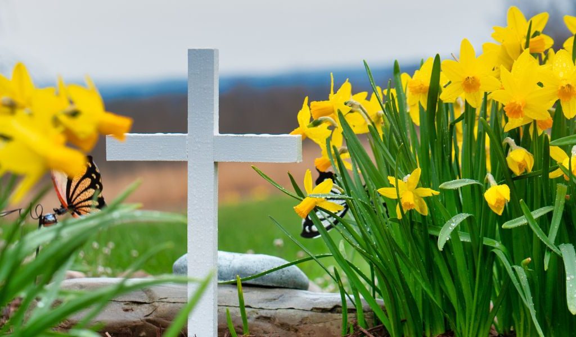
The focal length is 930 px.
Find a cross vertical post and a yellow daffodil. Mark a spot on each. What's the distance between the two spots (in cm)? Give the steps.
Cross vertical post: pixel (202, 173), depth ≈ 94.9 cm
Yellow daffodil: pixel (523, 93), depth ≈ 85.5 cm
Difference in the image plane ≈ 31.3 cm
Depth difference = 94.9 − 85.5 = 9.4 cm
Total distance = √(difference in the image plane² + depth difference²) = √(31.3² + 9.4²) = 32.7 cm
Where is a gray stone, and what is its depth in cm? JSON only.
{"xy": [257, 305], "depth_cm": 103.8}
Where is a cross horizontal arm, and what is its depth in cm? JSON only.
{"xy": [221, 147], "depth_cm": 94.6}
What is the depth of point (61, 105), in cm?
61.9
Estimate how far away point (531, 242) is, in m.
0.89
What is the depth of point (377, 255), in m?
0.92
